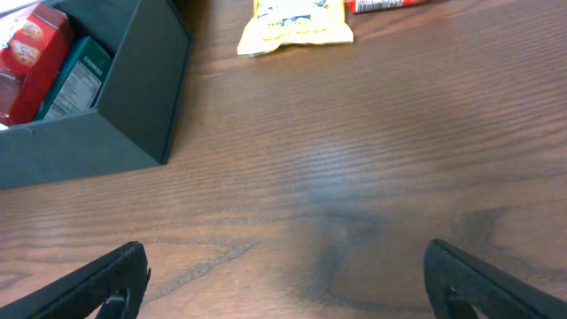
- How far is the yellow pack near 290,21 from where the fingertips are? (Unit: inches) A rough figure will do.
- About 10 in.
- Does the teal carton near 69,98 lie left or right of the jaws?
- It's left for the teal carton near 69,98.
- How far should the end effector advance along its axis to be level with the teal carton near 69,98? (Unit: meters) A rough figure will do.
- Still 0.22 m.
